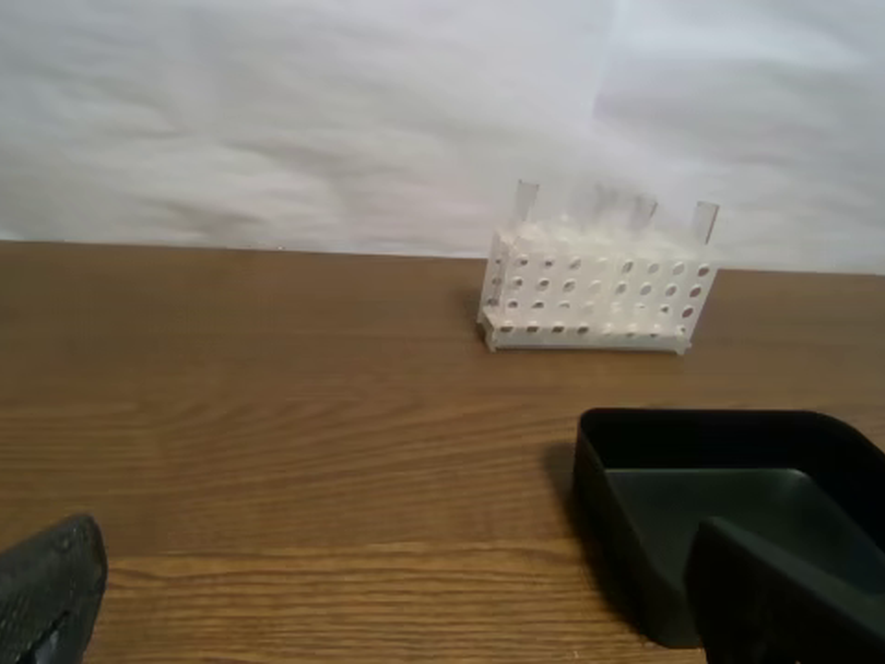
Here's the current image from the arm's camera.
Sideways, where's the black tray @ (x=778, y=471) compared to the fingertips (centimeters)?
Estimate: 24.6 centimeters to the right.
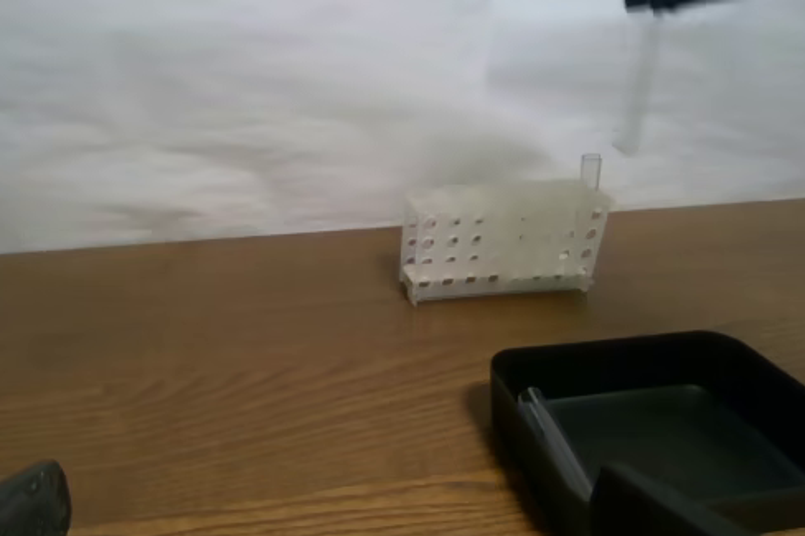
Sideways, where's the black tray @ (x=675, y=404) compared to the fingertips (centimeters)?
Estimate: 23.8 centimeters to the right.
